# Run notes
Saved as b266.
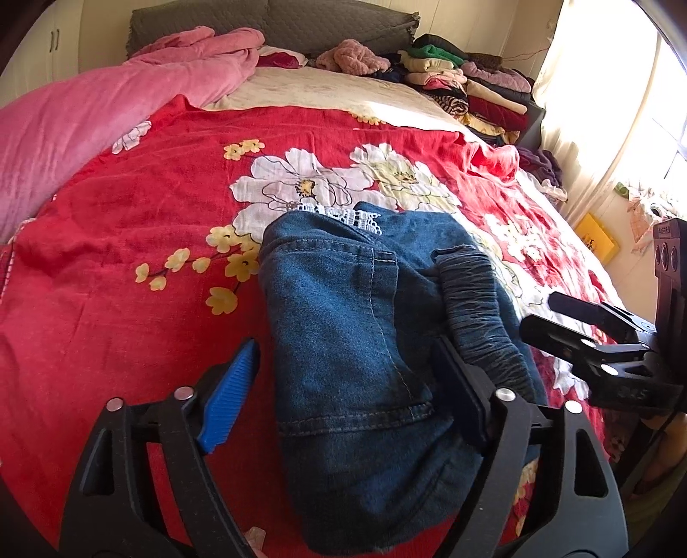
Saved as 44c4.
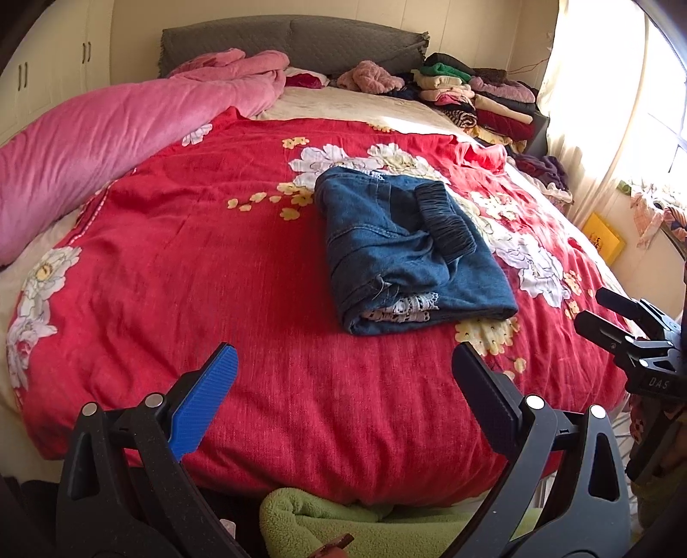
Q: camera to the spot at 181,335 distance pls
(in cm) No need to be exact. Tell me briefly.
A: Close to 17 centimetres.
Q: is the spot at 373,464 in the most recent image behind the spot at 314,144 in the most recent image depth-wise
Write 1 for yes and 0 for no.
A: 0
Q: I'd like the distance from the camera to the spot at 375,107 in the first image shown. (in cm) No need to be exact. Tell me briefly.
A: 67 centimetres, roughly.
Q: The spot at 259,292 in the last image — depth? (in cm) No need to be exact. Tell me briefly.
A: Estimated at 21 centimetres.
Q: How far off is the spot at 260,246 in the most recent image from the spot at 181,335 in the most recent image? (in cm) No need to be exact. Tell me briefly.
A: About 11 centimetres.
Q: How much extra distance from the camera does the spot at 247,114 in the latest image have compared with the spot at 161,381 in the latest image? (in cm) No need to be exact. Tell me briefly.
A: Depth difference is 49 centimetres.
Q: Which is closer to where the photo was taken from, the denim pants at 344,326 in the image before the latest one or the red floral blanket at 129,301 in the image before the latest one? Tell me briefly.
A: The nearer one is the denim pants.
